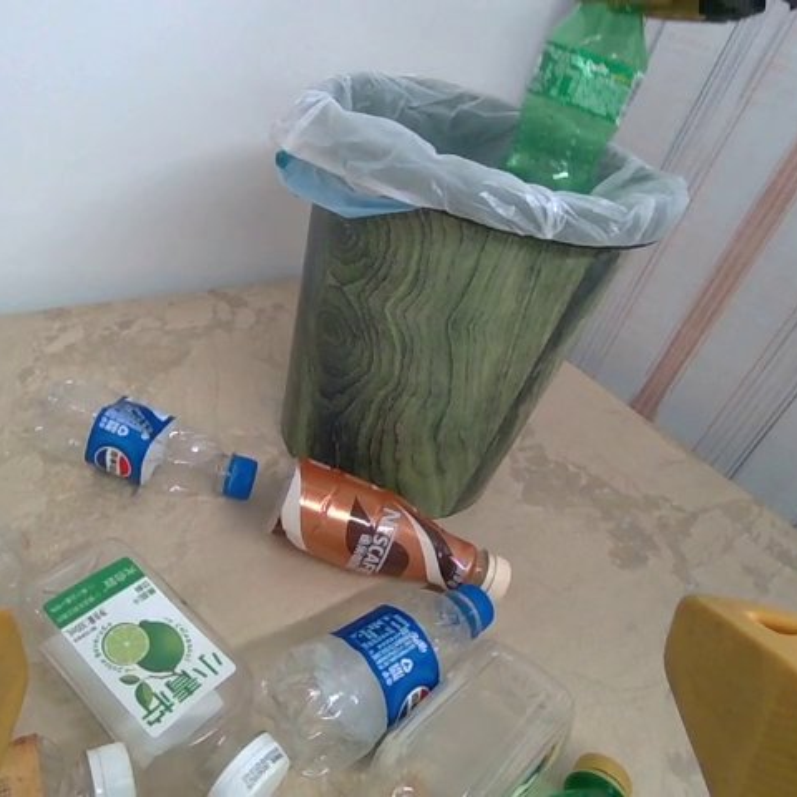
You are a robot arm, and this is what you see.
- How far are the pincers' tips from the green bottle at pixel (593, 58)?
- 39cm.
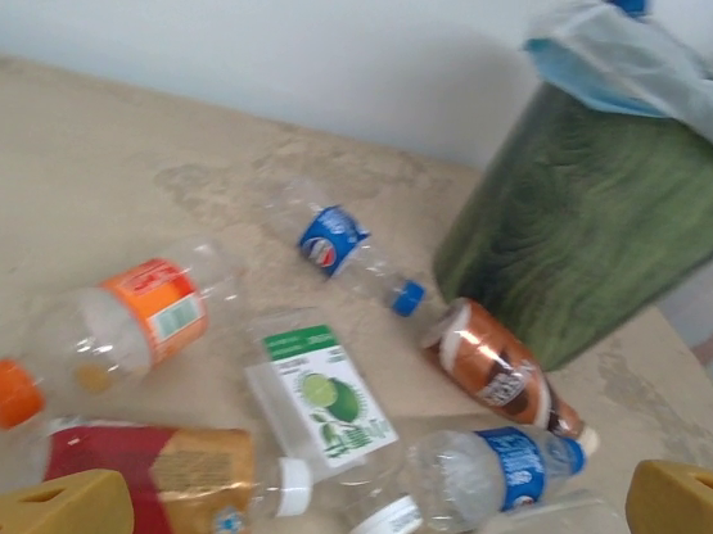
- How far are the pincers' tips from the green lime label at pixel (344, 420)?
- 21cm.
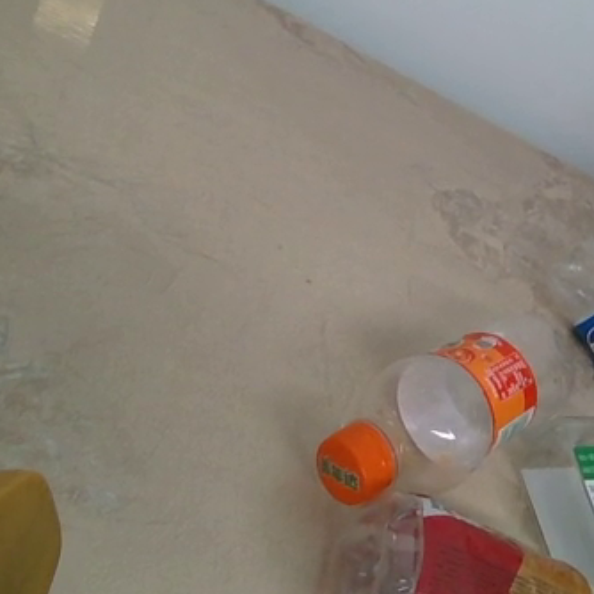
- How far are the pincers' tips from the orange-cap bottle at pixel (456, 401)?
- 23cm.
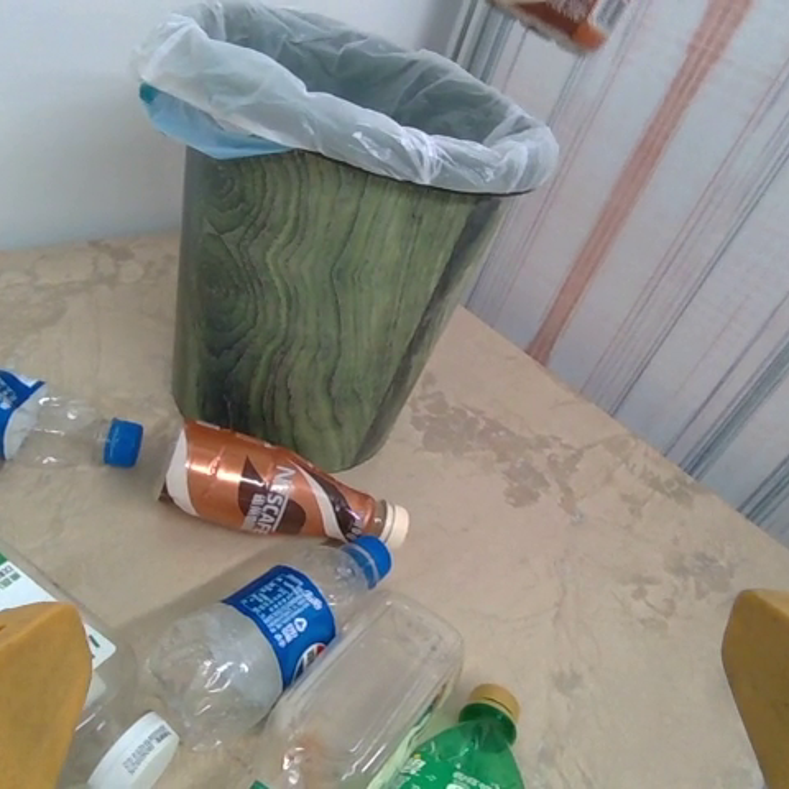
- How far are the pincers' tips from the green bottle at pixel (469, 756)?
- 27cm.
